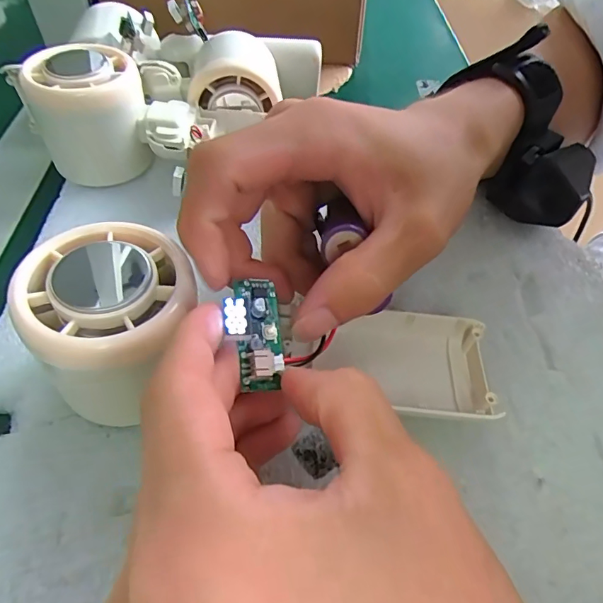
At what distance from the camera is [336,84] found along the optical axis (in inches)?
13.84

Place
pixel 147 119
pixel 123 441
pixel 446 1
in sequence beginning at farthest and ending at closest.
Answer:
pixel 446 1 → pixel 147 119 → pixel 123 441

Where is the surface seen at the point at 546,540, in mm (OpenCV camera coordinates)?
(81, 79, 152)

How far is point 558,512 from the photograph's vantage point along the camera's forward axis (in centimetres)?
15.7

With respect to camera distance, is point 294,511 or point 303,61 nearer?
point 294,511

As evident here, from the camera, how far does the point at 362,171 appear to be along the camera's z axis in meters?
0.147

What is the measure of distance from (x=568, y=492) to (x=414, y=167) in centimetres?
12.6

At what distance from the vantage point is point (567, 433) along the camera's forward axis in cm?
17.4

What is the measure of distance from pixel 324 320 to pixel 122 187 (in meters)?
0.165

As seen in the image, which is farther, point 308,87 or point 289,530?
point 308,87

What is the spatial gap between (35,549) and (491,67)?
276mm

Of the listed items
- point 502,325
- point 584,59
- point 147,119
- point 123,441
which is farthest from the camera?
point 584,59

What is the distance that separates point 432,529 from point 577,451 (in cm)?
11.3

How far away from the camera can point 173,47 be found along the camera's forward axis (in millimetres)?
300

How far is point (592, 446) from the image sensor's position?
0.560 feet

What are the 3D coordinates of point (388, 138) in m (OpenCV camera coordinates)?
(0.028, -0.054, 0.150)

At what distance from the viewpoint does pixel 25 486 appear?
0.507 ft

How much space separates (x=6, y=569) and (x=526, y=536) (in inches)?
6.57

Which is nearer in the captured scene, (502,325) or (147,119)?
(502,325)

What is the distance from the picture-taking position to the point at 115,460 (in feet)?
0.535

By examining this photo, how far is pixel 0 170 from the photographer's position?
0.275 metres

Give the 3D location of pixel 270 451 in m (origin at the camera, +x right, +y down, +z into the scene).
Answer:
(-0.010, 0.048, 0.145)

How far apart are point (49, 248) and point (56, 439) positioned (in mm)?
69
